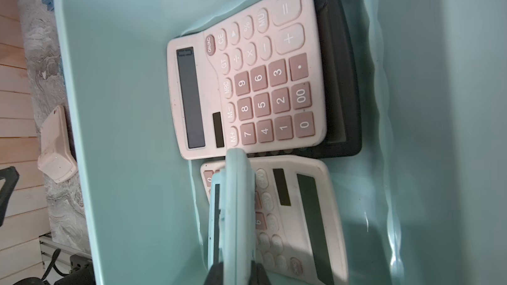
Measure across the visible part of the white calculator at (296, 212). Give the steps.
Actual size ≈ 10.0 cm
Opposite edges: (292, 155), (302, 280)
Size in the image = √((302 - 292)² + (280 - 155)²) = 125 px
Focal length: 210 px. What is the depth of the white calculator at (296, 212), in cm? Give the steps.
Depth = focal length × actual size / size in the image = 210 × 10.0 / 125 = 16.8 cm
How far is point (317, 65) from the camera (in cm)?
16.0
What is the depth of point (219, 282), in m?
0.078
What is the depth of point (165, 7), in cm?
18.4
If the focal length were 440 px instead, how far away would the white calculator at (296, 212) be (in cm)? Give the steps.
Depth = focal length × actual size / size in the image = 440 × 10.0 / 125 = 35.2 cm
